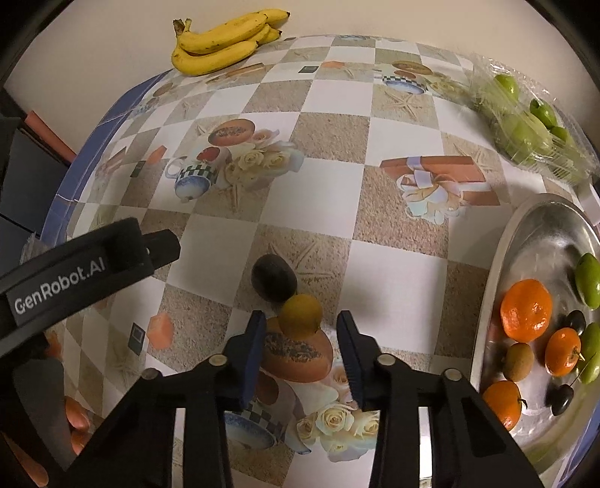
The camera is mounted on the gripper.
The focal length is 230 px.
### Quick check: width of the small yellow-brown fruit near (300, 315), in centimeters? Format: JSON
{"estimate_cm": 2.6}

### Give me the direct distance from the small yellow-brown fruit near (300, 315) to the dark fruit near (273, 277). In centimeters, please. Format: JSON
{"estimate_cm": 2.6}

